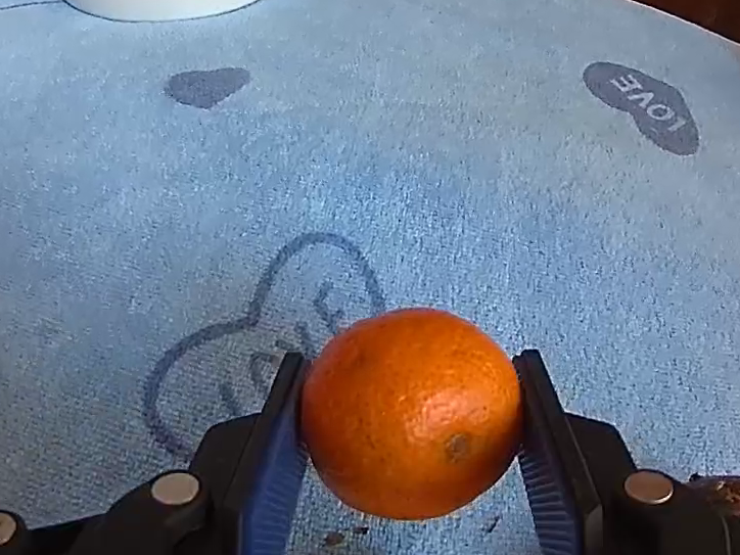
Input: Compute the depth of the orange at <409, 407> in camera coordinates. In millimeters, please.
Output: Approximately 93 mm
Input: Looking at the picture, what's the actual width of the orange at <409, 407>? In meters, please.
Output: Approximately 0.036 m
